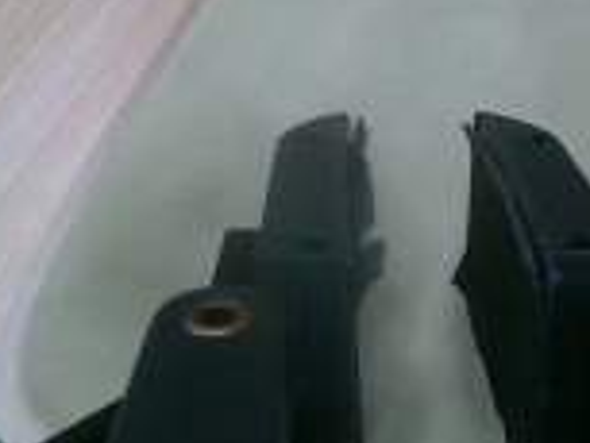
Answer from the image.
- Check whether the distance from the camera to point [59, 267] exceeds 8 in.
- no
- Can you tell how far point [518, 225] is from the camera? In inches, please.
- 3.1 in
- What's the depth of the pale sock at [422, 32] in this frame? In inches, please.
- 5.2 in
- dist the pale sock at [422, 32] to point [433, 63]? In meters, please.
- 0.007 m
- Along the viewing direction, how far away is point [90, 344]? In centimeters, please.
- 10.2 cm
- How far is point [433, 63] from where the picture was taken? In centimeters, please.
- 12.9 cm
